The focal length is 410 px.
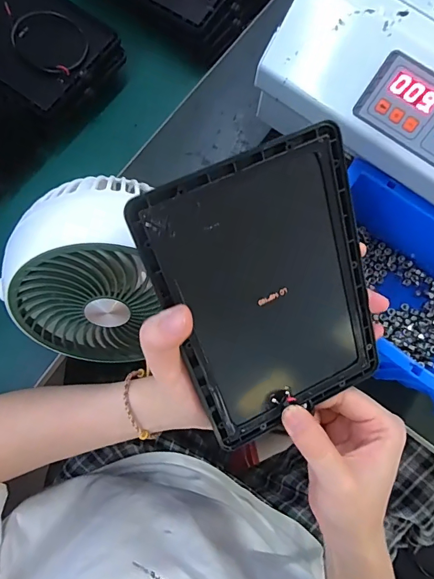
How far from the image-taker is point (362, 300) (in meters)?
0.251

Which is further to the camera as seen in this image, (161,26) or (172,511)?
(161,26)

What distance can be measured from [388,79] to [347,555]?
0.321m

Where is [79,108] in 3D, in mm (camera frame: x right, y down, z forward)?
(-139, -181, 410)

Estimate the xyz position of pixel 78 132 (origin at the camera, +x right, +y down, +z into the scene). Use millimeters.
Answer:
(-144, -162, 424)

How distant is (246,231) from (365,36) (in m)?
0.165

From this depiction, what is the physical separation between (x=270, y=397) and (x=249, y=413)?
0.017 m

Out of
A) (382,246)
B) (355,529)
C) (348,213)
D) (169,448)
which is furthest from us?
(169,448)

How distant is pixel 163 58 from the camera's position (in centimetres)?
43.7

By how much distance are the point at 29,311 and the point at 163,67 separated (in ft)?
0.994

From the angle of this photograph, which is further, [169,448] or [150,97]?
[169,448]

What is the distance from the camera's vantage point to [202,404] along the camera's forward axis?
234mm

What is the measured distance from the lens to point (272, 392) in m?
0.254

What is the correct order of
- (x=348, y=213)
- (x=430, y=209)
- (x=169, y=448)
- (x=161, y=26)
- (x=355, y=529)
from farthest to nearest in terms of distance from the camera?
(x=169, y=448)
(x=161, y=26)
(x=430, y=209)
(x=355, y=529)
(x=348, y=213)

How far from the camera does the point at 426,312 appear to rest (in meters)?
0.376

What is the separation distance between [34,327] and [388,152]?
28.2 centimetres

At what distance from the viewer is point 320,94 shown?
0.296m

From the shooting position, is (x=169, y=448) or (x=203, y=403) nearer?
(x=203, y=403)

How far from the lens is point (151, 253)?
19.4cm

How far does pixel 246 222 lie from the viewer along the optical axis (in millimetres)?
215

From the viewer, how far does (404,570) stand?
775 millimetres

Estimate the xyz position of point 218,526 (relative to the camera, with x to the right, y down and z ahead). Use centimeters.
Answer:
(0.1, 21.8, 37.1)

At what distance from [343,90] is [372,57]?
2.5 cm
